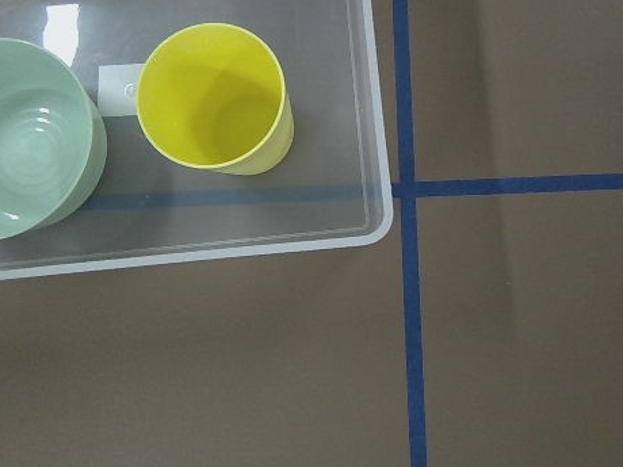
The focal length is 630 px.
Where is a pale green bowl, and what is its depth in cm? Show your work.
Position in the image: (12, 154)
Edges: (29, 42), (29, 230)
Apparent size = 230 - 42 = 188 px
Physical size ≈ 11.4 cm
Distance = focal length · physical size / apparent size = 630 · 11.4 / 188 = 38.2 cm
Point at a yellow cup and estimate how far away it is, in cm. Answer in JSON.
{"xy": [216, 102], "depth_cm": 39.4}
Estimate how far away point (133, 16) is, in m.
0.42
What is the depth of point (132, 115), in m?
0.41
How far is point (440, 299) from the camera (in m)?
0.39
